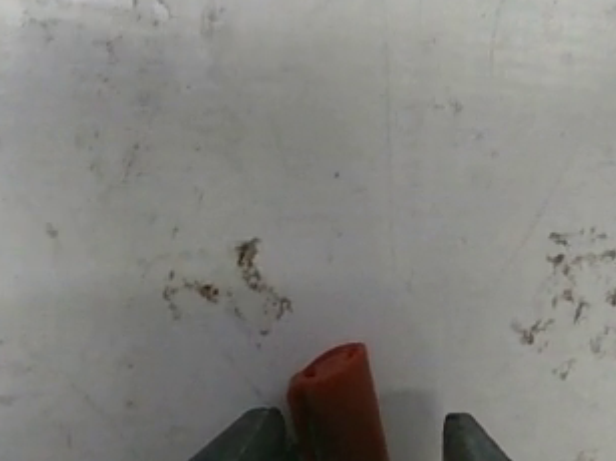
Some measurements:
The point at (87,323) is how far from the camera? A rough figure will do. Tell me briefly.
14 cm or so.
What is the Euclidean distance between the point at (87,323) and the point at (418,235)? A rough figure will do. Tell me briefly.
Somewhere around 6 cm.
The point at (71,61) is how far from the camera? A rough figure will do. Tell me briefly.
About 14 cm from the camera.
